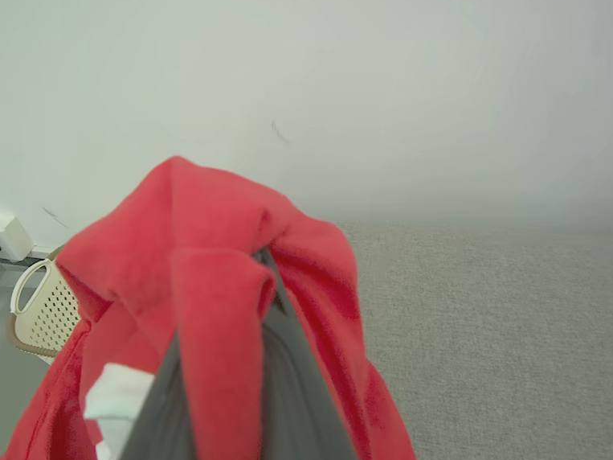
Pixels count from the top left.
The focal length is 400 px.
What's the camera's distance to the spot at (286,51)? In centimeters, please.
Roughly 36.3 cm.
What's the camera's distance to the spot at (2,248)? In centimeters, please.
Roughly 59.7 cm.
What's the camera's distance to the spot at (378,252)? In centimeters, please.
Roughly 35.8 cm.
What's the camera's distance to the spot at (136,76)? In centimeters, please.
Roughly 39.1 cm.
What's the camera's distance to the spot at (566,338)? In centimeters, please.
Roughly 29.1 cm.
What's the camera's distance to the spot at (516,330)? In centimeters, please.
Roughly 29.4 cm.
